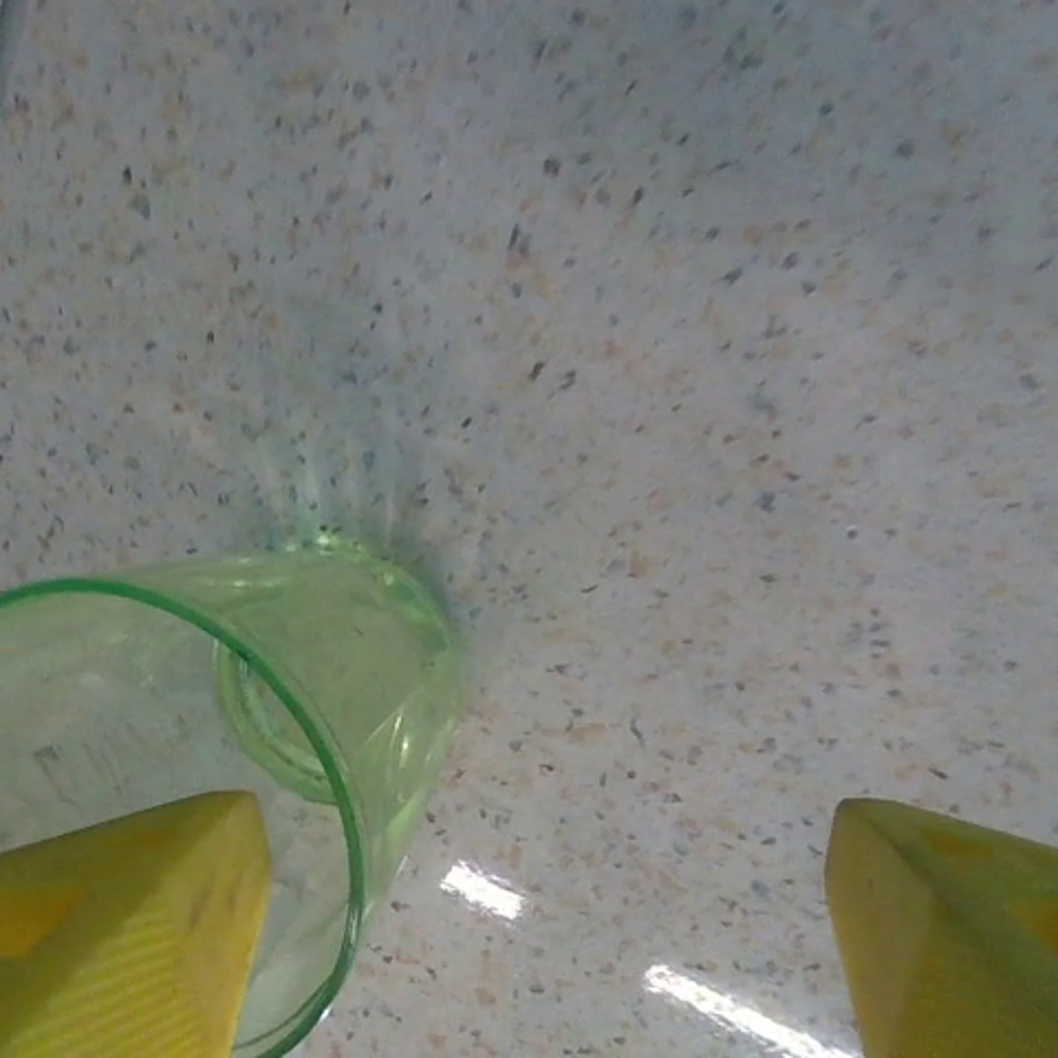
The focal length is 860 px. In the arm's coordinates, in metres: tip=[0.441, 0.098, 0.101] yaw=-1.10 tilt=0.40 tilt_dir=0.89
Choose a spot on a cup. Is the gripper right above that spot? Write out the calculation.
Cup: at (294, 677)
Spot straight below the gripper: (616, 650)
Offset right in the image ≈ -0.034 m
Offset up in the image ≈ 0.014 m (measured in the arm's xy plane; from this camera angle, the point appears below the landing spot)
Image right, in the arm's axes = (cos(yaw), sin(yaw)) = (cos(-1.10), sin(-1.10)) = (0.454, -0.891)
Image up, in the arm's axes = (-sin(yaw), cos(yaw)) = (0.891, 0.454)
Move = offset right × image right + offset up × image up = -0.034 × (0.454, -0.891) + 0.014 × (0.891, 0.454) = (-0.003, 0.037) m
Goal = tip + move = (0.441, 0.098) + (-0.003, 0.037) = (0.438, 0.135) m
Length of the move = √((-0.003)² + 0.037²) = 0.037 m
Lined up (within 0.02 m)? 0.037 ≥ 0.02, so no
